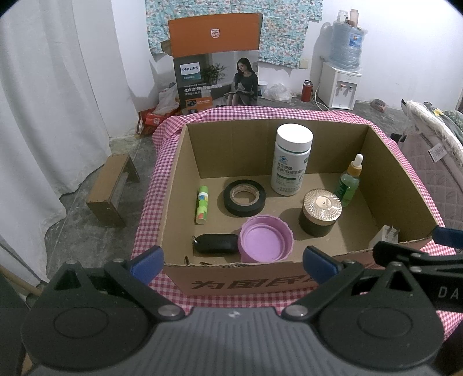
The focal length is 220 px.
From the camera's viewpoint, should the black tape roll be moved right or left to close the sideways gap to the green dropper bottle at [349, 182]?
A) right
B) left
A)
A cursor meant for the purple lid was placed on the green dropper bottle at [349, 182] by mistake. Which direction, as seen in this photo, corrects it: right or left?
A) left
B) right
A)
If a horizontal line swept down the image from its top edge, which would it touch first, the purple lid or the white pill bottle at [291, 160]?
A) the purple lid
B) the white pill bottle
B)
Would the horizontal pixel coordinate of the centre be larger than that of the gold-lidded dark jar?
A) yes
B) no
B)
